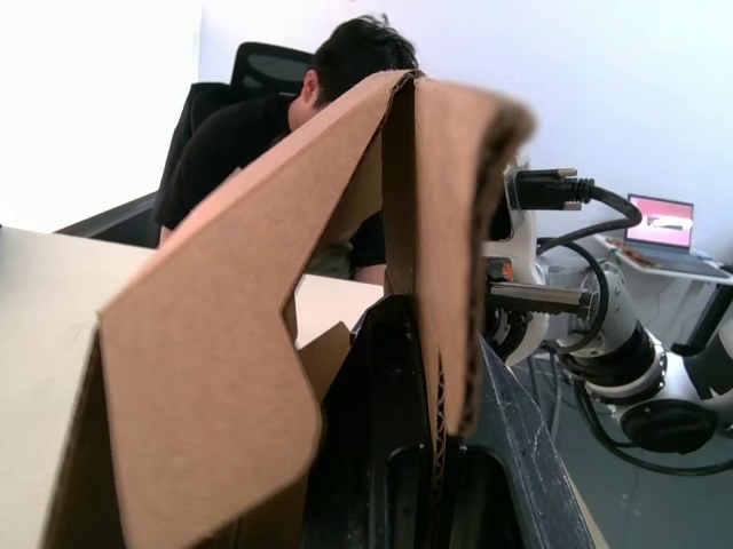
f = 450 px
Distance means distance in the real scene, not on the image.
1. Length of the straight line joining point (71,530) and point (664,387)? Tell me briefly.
The distance is about 39.4 cm.
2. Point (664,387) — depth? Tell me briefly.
34.4 cm from the camera.
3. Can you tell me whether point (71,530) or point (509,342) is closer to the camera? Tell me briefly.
The closer one is point (71,530).
